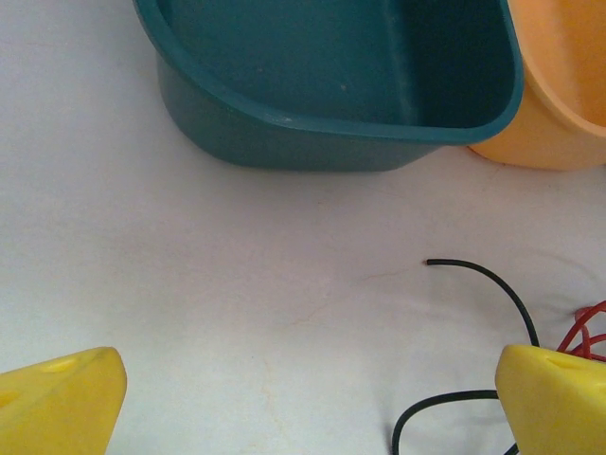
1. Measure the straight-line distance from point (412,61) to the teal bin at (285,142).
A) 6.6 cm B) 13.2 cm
B
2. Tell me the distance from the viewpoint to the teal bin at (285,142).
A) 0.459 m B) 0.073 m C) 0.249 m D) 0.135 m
D
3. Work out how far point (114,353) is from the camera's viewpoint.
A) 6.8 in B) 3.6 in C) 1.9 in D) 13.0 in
B
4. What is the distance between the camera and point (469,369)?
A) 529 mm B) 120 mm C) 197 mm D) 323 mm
C
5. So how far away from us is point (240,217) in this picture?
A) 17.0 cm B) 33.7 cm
A
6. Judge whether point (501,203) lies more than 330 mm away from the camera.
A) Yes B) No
B
